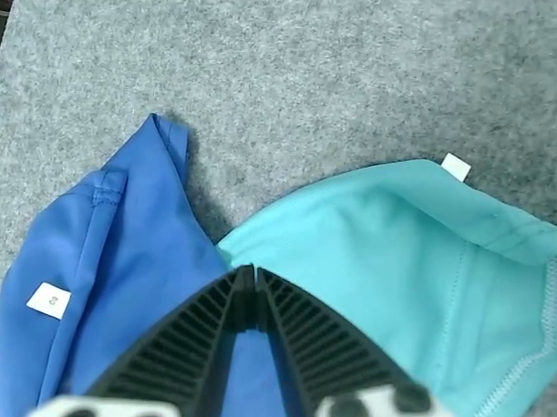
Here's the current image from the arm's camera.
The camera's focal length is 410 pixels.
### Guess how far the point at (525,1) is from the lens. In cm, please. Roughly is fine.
21 cm

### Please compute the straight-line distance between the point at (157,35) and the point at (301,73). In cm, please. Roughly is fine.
9 cm

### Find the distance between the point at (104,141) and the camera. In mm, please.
253 mm

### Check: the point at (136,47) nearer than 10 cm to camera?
no

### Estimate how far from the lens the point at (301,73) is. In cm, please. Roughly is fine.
23 cm

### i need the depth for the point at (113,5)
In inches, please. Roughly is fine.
10 in

